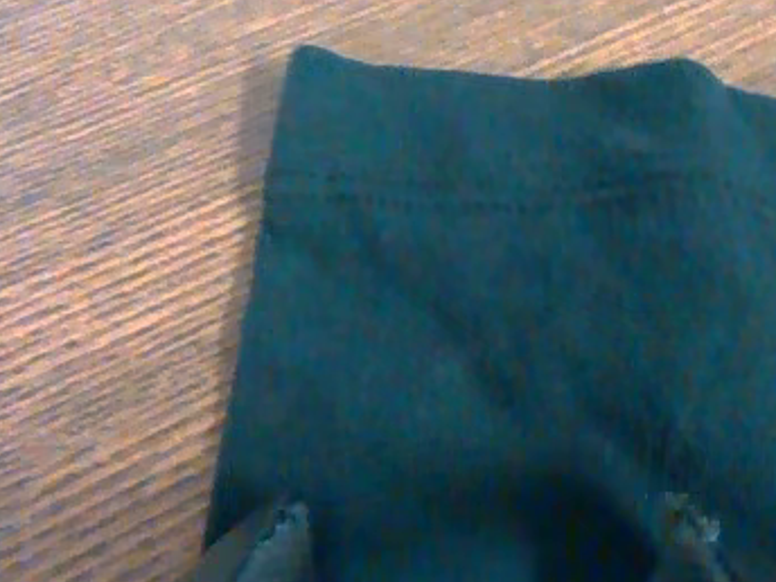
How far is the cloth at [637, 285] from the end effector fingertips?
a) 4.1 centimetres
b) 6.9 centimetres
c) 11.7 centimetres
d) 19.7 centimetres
a) 4.1 centimetres
